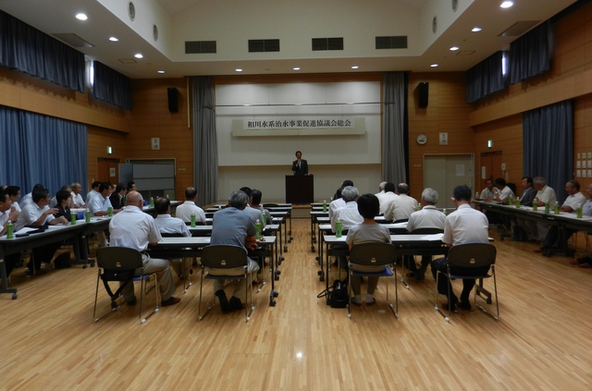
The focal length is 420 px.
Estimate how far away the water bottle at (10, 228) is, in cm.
516.4
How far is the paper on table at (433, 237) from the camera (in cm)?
476.6
